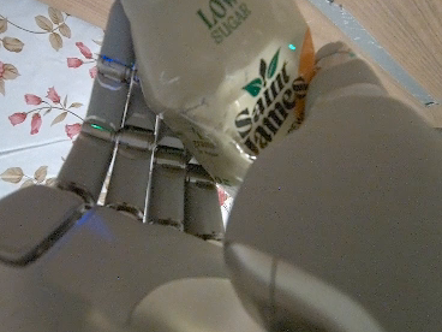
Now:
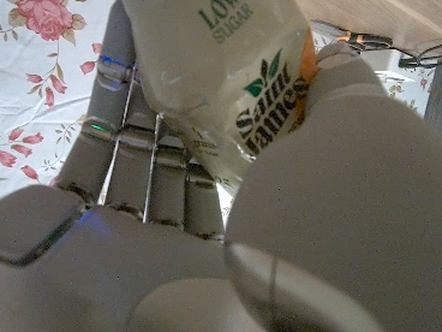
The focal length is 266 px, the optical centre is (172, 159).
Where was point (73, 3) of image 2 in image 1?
[6, 52]
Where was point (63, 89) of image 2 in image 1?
out of view
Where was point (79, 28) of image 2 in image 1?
[11, 78]
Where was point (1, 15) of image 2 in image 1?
out of view
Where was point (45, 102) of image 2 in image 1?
out of view
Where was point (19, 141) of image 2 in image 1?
out of view
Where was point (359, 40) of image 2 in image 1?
hidden
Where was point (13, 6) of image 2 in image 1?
out of view
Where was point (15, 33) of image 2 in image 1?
out of view
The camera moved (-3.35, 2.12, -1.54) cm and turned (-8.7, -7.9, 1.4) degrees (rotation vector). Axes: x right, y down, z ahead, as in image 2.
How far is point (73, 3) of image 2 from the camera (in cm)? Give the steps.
In image 1: (6, 52)
Lens distortion: small, but non-square pixels can throw off triangulation
Estimated depth ~ 34.0 cm
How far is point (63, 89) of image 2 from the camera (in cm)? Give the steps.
In image 1: out of view, so can't triangulate
Estimated depth ~ 36.2 cm
